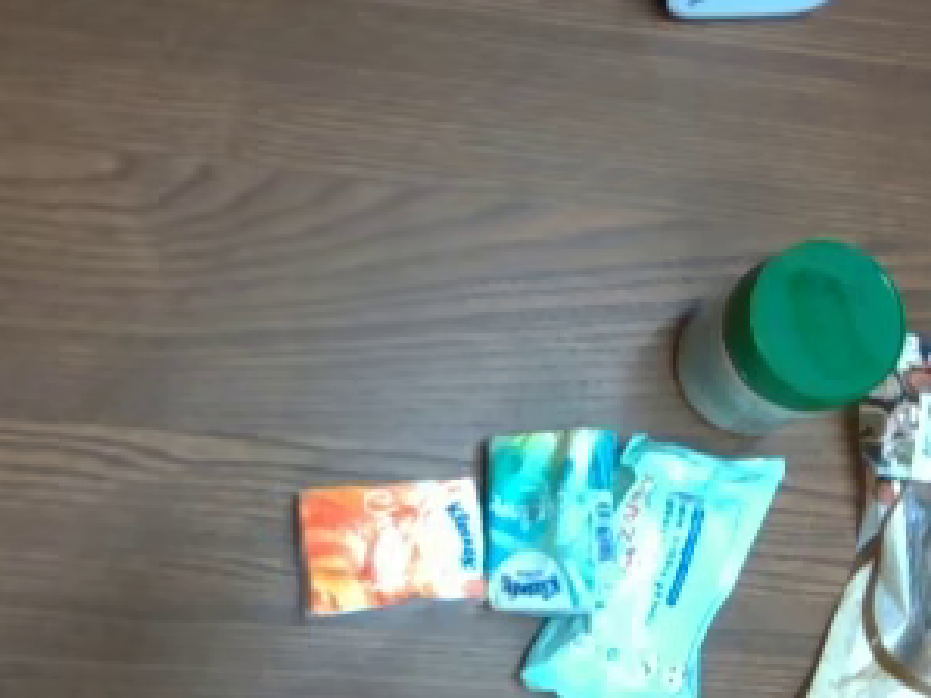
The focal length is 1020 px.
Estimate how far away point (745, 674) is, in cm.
45.4
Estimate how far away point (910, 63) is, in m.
0.513
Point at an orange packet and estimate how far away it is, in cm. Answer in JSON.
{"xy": [390, 537], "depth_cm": 41.1}
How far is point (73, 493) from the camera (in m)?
0.425
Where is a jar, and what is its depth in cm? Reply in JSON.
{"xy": [792, 344], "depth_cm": 38.9}
